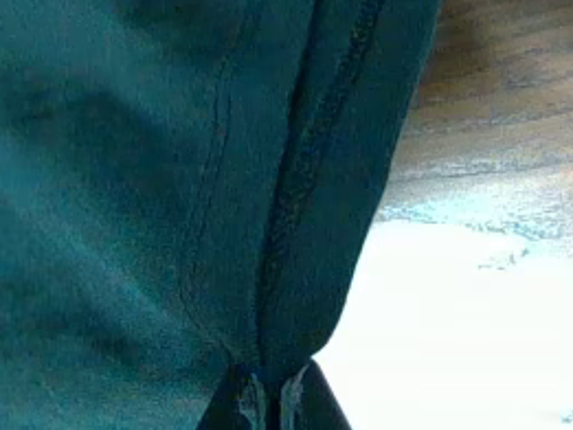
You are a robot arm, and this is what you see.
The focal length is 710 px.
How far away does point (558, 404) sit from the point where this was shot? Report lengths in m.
0.189 m from the camera.
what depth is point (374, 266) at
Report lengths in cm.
Point (374, 266) sits about 19.5 cm away.
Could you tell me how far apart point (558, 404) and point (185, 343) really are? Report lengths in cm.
About 10.1 cm, straight-line.
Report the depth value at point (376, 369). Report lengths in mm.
That's 202 mm.
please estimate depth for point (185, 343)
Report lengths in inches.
Close to 8.0 in.
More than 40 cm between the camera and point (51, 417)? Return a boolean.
False
